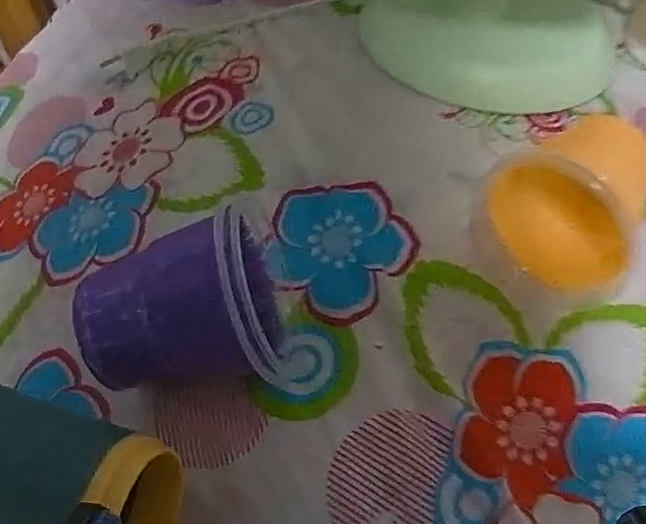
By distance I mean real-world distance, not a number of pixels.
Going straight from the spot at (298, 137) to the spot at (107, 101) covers 14.3 cm.
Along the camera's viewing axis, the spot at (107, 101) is 37.1 cm out.
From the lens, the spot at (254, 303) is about 23.2 cm away.
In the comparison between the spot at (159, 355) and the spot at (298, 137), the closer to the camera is the spot at (159, 355).
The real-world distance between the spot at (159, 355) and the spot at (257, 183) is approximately 12.8 cm.
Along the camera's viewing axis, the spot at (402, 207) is 29.8 cm out.
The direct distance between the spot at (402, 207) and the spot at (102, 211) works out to 16.6 cm.
